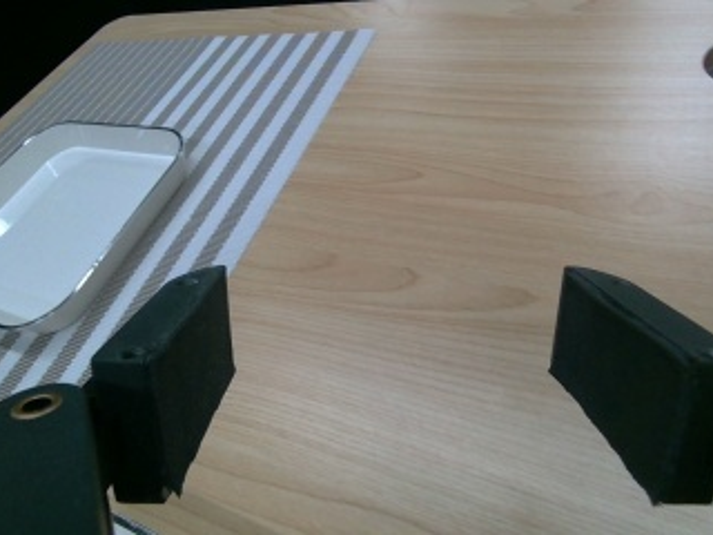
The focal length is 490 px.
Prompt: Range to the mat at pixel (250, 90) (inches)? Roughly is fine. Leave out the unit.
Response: 14

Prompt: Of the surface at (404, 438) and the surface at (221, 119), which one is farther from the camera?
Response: surface at (221, 119)

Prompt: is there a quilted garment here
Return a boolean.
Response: false

